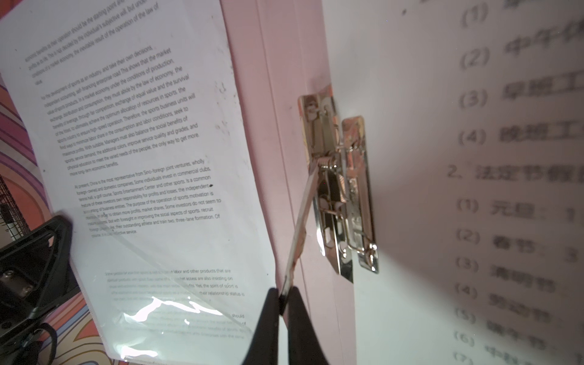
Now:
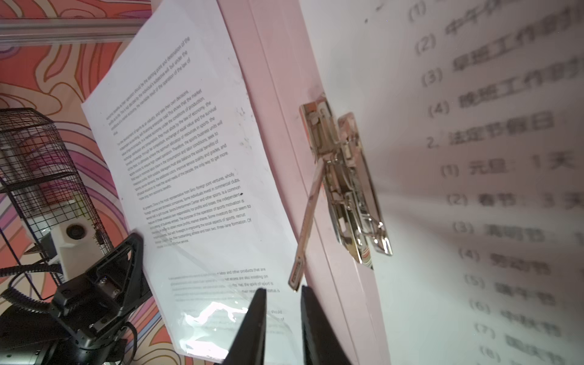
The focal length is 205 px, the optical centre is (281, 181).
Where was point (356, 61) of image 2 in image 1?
[379, 59]
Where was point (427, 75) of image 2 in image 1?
[467, 96]
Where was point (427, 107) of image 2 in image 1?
[458, 132]
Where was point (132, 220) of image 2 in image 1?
[57, 199]
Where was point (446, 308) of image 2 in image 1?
[426, 333]
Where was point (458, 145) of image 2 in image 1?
[485, 180]
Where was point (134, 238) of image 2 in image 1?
[59, 223]
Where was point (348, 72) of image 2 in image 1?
[366, 70]
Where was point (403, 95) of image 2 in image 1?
[431, 112]
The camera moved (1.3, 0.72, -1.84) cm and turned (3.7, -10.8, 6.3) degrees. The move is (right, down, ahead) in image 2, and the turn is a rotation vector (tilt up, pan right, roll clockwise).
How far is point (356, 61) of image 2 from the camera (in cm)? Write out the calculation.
Match in image 1: (379, 59)
Lens distortion: small, but non-square pixels can throw off triangulation
Depth ≈ 8.8 cm
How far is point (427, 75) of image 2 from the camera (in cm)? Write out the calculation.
Match in image 1: (467, 96)
Lens distortion: small, but non-square pixels can throw off triangulation
Depth ≈ 6.9 cm
